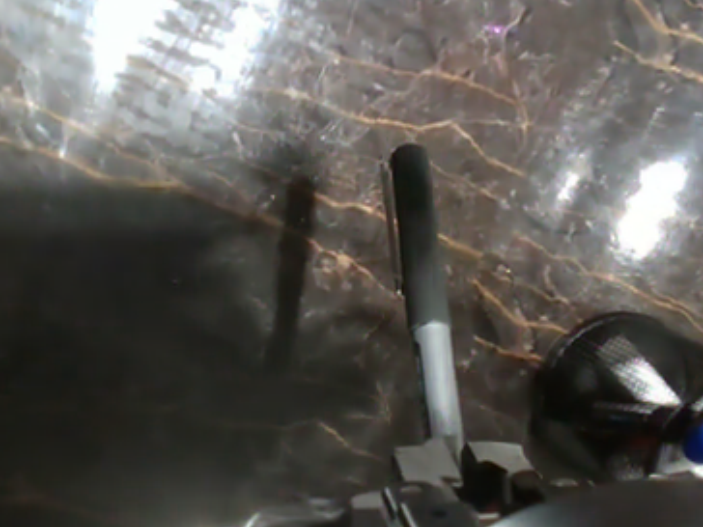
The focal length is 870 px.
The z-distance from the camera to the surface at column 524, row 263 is 41.2 centimeters.
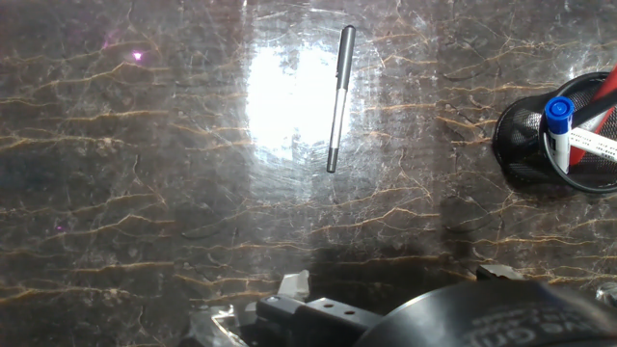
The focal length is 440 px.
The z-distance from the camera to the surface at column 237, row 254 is 42.6 centimeters.
